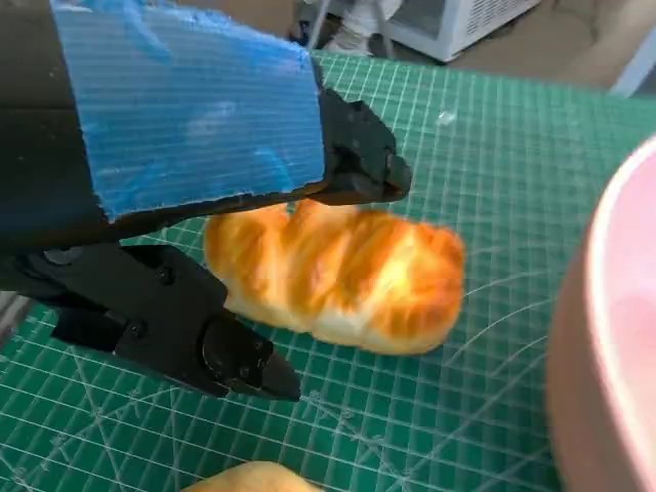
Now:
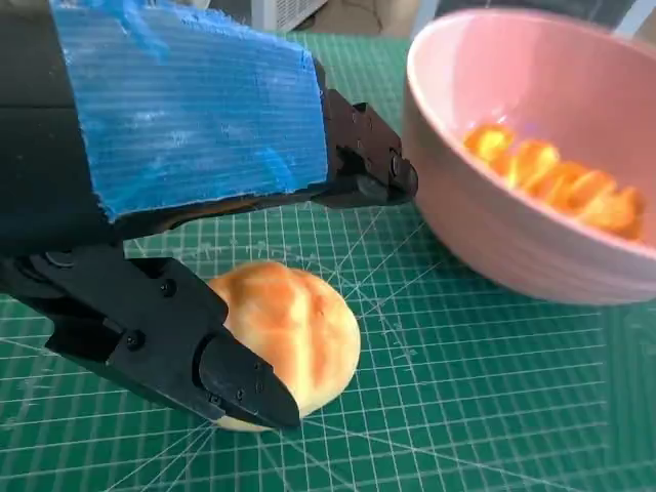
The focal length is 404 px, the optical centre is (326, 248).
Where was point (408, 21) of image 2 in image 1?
[639, 31]
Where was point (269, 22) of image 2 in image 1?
[459, 26]
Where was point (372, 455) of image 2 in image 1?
out of view
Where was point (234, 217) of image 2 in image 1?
[293, 342]
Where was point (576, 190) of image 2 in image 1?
out of view
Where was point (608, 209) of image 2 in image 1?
out of view
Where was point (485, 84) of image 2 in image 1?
out of view
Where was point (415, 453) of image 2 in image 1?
out of view
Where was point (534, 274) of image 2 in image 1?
out of view
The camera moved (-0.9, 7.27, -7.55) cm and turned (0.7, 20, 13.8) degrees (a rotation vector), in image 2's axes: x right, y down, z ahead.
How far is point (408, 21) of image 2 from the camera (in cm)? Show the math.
In image 1: (639, 31)
Lens distortion: small
Corrected for the turn = (639, 31) rotated by (-0.7, -20, -13.8) degrees = (408, 28)
Shift in y = 28 − 21 = 7 px, too small to triangulate
Depth by eye ≈ 190.3 cm
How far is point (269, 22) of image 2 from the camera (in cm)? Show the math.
In image 1: (459, 26)
Lens distortion: small
Corrected for the turn = (459, 26) rotated by (-0.7, -20, -13.8) degrees = (261, 31)
Shift in y = 31 − 22 = 9 px, too small to triangulate
Depth by eye ≈ 153.7 cm
